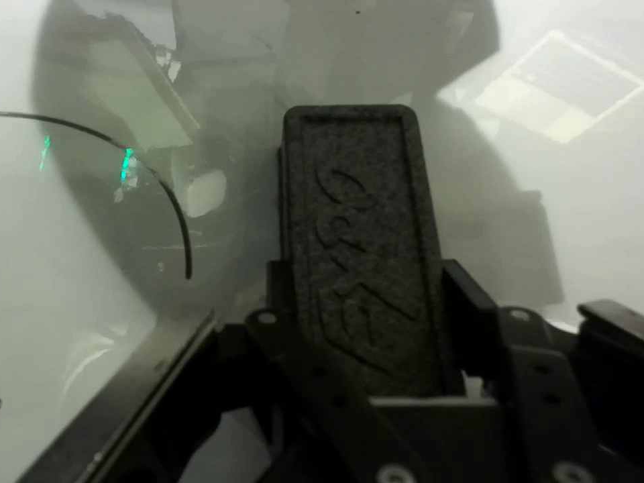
**How far is the spot at (333, 382) from where the picture was taken?**
9.2 centimetres

**Which object has the greater depth, the spot at (412, 404) or the dark felt eraser at (361, 201)?**
the dark felt eraser at (361, 201)

**Estimate the real-world distance between the spot at (412, 404) and the spot at (404, 347).**
4.8 centimetres

**Say the depth of the spot at (527, 327).**
12.4 centimetres

**Give me the range from the camera to the spot at (404, 347).**
14.4 centimetres

**Depth reading at the spot at (396, 306)?**
14.9 centimetres

